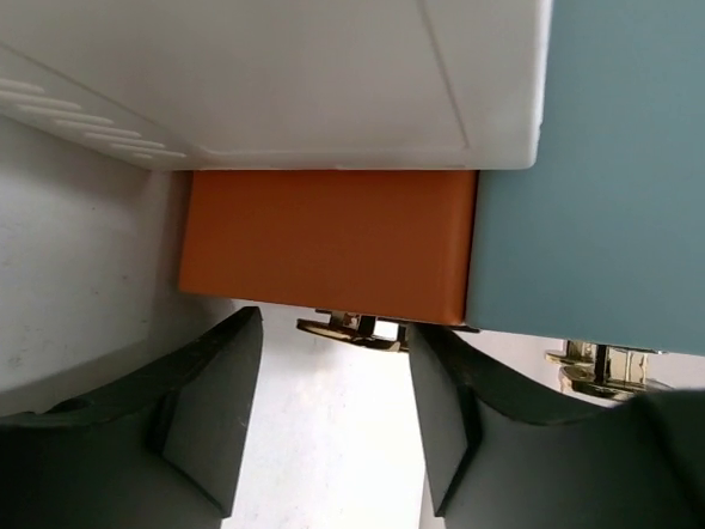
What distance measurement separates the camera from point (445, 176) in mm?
95

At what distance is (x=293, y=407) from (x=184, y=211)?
106mm

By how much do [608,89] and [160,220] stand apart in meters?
0.102

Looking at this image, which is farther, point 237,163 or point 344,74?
point 237,163

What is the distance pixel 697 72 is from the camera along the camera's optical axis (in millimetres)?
84

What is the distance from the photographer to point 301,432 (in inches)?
8.12

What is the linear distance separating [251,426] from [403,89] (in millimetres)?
138

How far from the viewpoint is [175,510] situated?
7.6cm

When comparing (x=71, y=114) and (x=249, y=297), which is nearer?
(x=71, y=114)

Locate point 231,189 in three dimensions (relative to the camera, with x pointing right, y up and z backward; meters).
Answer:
(-0.029, 0.018, -0.113)

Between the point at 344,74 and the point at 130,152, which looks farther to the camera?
the point at 130,152

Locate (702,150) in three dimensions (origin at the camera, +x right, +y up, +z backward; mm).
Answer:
(62, 20, -82)

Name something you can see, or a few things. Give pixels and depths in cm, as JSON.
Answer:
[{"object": "brass handle", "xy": [353, 328], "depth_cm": 14.2}]

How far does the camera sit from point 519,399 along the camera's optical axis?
7.5 cm

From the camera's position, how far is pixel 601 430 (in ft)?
0.129

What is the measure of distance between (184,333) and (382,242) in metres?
0.064

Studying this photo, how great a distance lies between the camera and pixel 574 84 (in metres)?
0.089

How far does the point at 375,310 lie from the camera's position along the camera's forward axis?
0.100m
